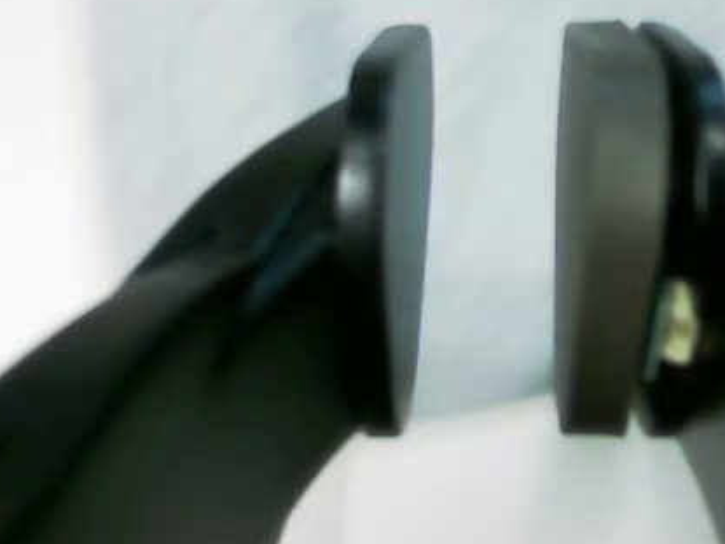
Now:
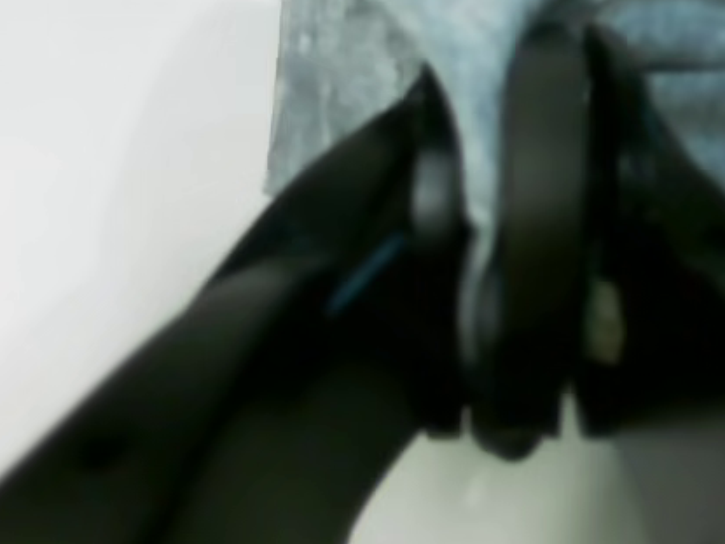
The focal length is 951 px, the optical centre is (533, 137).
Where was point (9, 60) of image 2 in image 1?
out of view
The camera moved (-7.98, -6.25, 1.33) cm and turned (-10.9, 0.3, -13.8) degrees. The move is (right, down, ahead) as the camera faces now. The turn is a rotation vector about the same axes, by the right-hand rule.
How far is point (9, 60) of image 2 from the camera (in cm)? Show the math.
Same point in image 1: out of view, so can't triangulate
Estimated depth ≈ 15.8 cm
